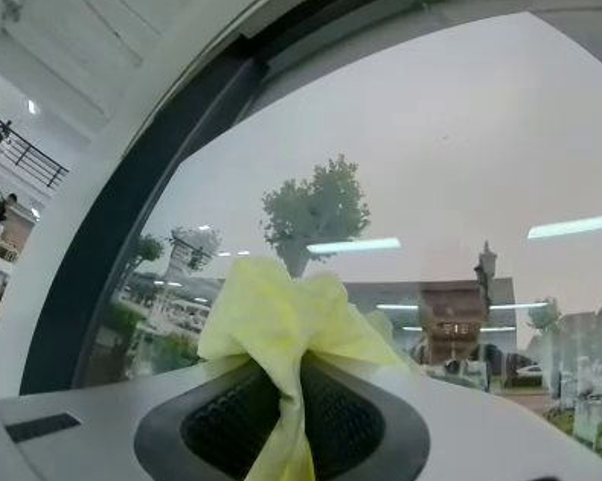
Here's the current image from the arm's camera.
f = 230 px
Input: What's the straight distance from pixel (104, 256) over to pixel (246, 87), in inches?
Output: The 3D distance between pixel (104, 256) and pixel (246, 87) comes to 34.3 in.
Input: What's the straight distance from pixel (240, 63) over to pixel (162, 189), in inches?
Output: The 3D distance between pixel (240, 63) and pixel (162, 189) comes to 28.6 in.
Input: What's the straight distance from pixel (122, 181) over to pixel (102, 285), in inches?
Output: The 3D distance between pixel (122, 181) and pixel (102, 285) comes to 10.9 in.
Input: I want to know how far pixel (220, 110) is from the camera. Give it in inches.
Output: The z-distance from the camera to pixel (220, 110) is 30.6 in.
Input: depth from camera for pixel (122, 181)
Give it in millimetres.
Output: The camera sees pixel (122, 181) at a depth of 514 mm.
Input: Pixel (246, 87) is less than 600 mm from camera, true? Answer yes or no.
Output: No.
